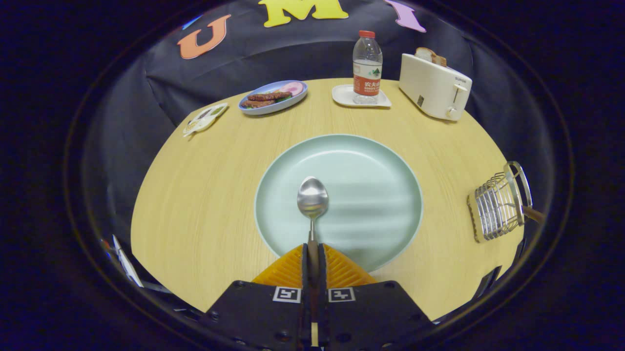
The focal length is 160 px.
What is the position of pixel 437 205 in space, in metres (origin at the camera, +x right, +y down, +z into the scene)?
(0.175, 0.044, 0.176)

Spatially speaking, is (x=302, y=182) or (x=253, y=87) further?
(x=253, y=87)

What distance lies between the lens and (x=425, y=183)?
0.200 m

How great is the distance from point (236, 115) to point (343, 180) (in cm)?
38.7

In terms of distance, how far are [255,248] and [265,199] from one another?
0.077 metres

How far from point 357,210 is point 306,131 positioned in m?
0.199

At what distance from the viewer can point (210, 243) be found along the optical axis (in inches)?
6.96

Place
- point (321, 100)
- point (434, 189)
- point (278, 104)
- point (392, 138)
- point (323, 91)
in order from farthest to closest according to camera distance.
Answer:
point (323, 91) → point (321, 100) → point (278, 104) → point (392, 138) → point (434, 189)

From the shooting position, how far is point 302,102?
0.368 m

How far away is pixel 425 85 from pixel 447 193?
0.281m

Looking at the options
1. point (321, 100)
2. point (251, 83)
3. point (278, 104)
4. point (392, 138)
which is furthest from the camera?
point (251, 83)

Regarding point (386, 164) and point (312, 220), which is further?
point (386, 164)

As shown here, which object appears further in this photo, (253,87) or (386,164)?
(253,87)

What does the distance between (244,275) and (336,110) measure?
0.396 meters

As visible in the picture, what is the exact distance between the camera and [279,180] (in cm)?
21.8

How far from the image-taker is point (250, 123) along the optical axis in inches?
13.59

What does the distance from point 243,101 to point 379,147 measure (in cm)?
40.5

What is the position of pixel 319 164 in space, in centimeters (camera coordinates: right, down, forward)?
(0.4, -2.6, 23.5)

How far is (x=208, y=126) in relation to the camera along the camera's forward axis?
0.370 meters

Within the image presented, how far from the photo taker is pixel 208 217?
0.673 ft

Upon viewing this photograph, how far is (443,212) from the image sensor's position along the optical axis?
0.547 ft

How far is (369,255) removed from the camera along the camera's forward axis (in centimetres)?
14.9

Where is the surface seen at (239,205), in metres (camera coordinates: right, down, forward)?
(-0.117, 0.046, 0.215)
